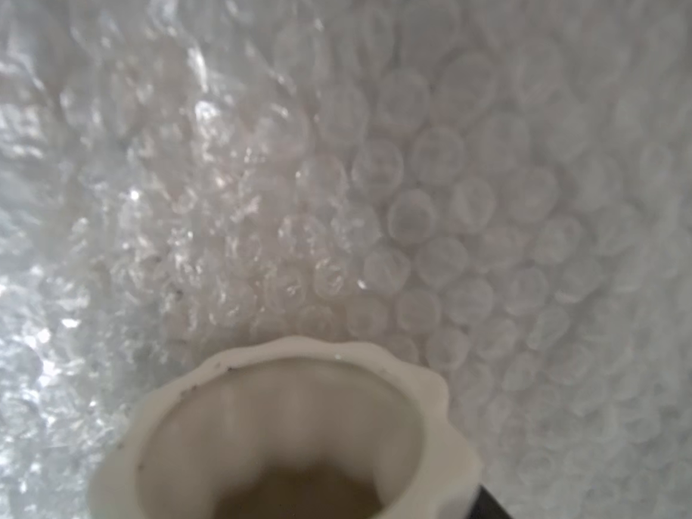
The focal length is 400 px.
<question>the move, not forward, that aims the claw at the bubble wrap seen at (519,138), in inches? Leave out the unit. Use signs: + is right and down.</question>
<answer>1.6, -2.9</answer>
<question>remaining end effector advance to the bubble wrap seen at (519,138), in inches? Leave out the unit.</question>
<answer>0.8</answer>
